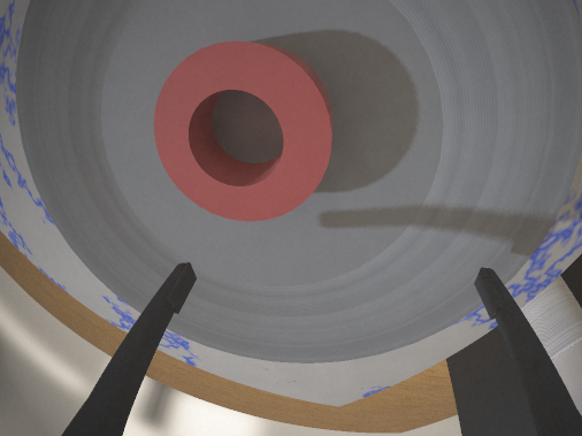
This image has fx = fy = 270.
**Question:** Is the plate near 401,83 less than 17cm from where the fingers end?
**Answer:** yep

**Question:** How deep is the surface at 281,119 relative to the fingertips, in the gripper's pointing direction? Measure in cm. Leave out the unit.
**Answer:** 1.1

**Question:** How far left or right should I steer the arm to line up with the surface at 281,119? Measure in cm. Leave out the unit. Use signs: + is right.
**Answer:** -1.6

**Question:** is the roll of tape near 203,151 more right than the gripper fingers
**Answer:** nope

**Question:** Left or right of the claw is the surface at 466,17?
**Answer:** right

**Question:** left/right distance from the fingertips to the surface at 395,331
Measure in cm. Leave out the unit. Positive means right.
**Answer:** 3.4

